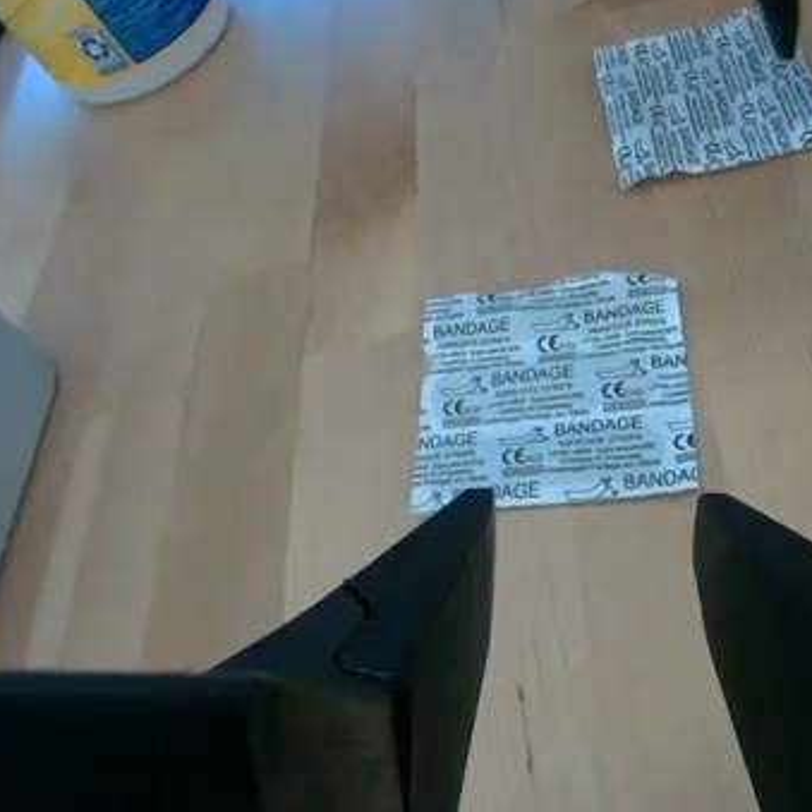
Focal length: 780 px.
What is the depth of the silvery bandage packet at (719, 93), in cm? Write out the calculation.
Real span ~ 8.0 cm
Endpoints: (609, 123), (810, 70)
Apparent span = sqrt((810 - 609)**2 + (123 - 70)**2) = 208 px
Distance = focal length * real span / apparent span = 780 * 8.0 / 208 = 30.0 cm
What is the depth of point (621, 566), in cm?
22.0
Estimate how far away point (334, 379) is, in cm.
28.3
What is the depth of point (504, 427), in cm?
25.3
